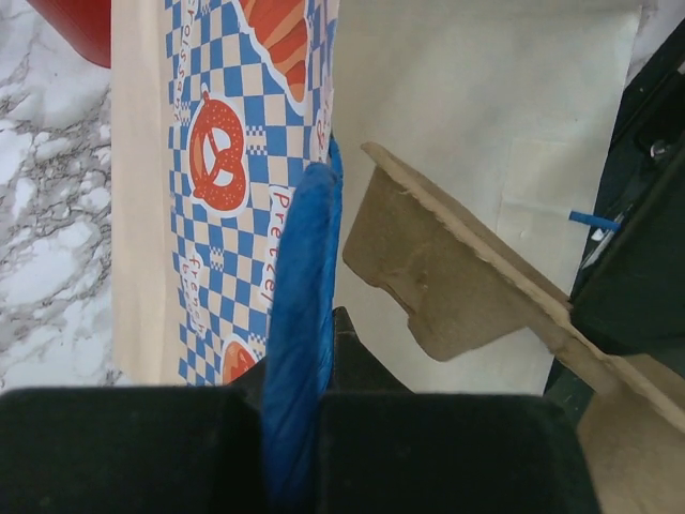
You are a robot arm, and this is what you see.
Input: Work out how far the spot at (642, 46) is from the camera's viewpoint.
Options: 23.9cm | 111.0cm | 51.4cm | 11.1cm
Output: 51.4cm
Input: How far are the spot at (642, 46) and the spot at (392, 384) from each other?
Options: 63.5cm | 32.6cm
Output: 63.5cm
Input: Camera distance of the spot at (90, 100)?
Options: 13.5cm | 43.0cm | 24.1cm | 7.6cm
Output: 43.0cm
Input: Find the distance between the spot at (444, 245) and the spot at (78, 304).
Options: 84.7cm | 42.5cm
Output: 42.5cm
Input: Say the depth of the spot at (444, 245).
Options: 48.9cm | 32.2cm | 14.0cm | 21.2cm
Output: 14.0cm
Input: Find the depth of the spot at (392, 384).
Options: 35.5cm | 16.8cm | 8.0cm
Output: 8.0cm
